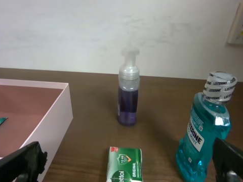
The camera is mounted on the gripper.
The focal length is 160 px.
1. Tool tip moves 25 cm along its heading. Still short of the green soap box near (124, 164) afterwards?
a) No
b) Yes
a)
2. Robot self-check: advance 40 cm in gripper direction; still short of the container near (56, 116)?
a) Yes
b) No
b)
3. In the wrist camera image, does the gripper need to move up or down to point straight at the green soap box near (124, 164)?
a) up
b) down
b)
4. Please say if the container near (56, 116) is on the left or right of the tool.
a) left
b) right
a)
